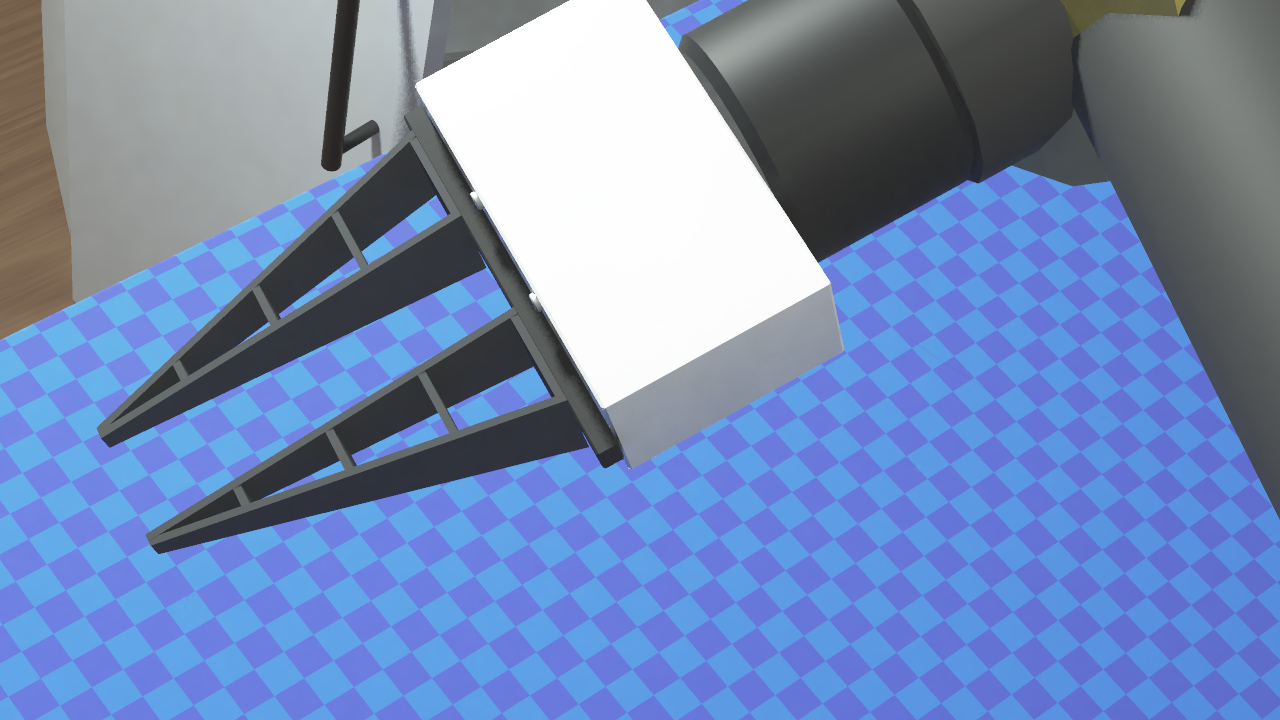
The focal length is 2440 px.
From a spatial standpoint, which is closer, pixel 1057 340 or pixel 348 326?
pixel 348 326

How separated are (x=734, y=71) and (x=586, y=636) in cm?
30.7

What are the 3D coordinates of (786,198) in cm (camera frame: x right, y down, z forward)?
(3.6, -4.0, 59.9)

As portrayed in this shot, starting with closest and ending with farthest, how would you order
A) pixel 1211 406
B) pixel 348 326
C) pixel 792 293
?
pixel 792 293
pixel 348 326
pixel 1211 406

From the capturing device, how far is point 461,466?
1.996ft

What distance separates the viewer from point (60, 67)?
5.558ft

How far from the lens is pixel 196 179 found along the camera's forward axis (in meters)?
1.518

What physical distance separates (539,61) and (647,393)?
9.8 centimetres

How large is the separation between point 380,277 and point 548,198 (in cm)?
4.9

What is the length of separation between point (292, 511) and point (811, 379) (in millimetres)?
361

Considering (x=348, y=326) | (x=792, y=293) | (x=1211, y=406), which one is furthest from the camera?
(x=1211, y=406)

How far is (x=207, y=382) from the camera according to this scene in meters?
0.623

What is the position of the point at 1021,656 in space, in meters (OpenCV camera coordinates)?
(0.138, 0.107, 0.879)

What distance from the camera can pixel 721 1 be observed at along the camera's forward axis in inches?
40.95

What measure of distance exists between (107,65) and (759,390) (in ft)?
3.276

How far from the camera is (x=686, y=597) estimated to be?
2.851ft

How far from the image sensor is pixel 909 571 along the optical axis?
0.892 metres

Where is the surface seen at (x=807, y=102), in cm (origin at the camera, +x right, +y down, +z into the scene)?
(4.1, -6.3, 59.5)

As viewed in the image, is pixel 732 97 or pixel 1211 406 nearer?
pixel 732 97

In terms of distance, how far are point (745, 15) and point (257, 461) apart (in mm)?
330

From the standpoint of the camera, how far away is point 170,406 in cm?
62.4

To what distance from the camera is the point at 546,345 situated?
23.96 inches
